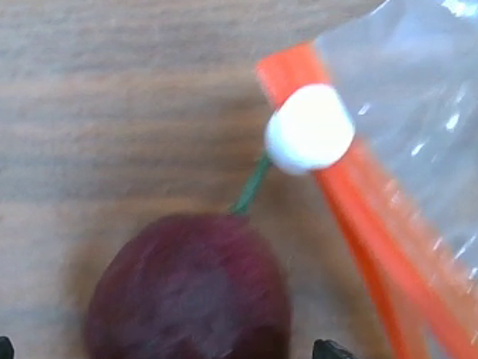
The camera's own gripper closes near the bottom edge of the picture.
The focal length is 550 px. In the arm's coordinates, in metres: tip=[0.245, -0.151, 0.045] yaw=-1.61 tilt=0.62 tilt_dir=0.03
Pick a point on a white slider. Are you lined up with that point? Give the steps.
White slider: pixel (309, 130)
Going straight down, the gripper lands at: (161, 354)
Error right in the image ≈ 0.037 m
Error up in the image ≈ 0.058 m
Image right, in the arm's axes = (cos(yaw), sin(yaw)) = (cos(-1.61), sin(-1.61)) = (-0.039, -0.999)
Image up, in the arm's axes = (-sin(yaw), cos(yaw)) = (0.999, -0.039)
Move = error right × image right + error up × image up = 0.037 × (-0.039, -0.999) + 0.058 × (0.999, -0.039) = (0.056, -0.039) m
Target = tip + move = (0.245, -0.151) + (0.056, -0.039) = (0.301, -0.190) m
Length of the move = √(0.056² + (-0.039)²) = 0.068 m
Lined up (within 0.02 m)? 0.068 ≥ 0.02, so no
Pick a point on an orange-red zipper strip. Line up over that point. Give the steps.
Orange-red zipper strip: pixel (388, 293)
Going straight down, the gripper lands at: (161, 354)
Error right in the image ≈ 0.067 m
Error up in the image ≈ 0.012 m
Image right, in the arm's axes = (cos(yaw), sin(yaw)) = (cos(-1.61), sin(-1.61)) = (-0.039, -0.999)
Image up, in the arm's axes = (-sin(yaw), cos(yaw)) = (0.999, -0.039)
Move = error right × image right + error up × image up = 0.067 × (-0.039, -0.999) + 0.012 × (0.999, -0.039) = (0.009, -0.067) m
Target = tip + move = (0.245, -0.151) + (0.009, -0.067) = (0.254, -0.218) m
Length of the move = √(0.009² + (-0.067)²) = 0.068 m
Lined up already (within 0.02 m)? 0.068 ≥ 0.02, so no
